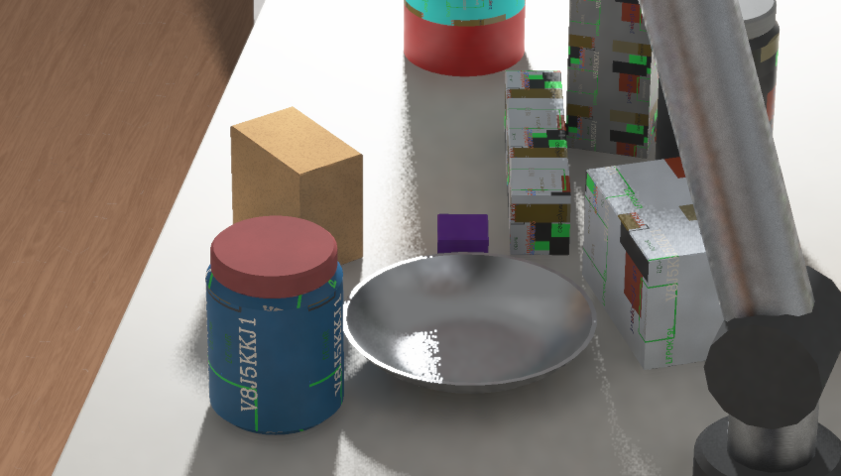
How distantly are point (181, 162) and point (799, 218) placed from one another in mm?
1829

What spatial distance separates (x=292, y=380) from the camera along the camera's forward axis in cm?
190.0

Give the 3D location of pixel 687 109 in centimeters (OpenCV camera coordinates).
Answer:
(14.2, -6.8, 173.8)

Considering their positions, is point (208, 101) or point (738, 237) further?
point (208, 101)

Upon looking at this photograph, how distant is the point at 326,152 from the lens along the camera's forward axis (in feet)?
6.78

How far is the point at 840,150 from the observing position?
2.23 m

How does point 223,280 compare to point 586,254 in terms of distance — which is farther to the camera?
point 586,254

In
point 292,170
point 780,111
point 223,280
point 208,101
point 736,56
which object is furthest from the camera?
point 208,101

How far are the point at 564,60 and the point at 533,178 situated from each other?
0.858 ft

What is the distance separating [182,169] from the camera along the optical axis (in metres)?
3.88

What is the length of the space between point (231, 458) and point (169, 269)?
222 mm

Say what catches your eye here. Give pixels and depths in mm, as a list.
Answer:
- bowl [469, 321]: 2028 mm
- box [650, 261]: 1949 mm

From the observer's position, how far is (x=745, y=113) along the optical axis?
1.74 m

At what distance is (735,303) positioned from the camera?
5.860 feet

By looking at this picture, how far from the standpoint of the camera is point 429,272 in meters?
2.05

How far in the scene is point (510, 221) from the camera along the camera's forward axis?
2108 mm

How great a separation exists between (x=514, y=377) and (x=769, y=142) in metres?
0.29

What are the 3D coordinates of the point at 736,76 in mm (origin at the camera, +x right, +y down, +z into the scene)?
(167, -85, 1729)
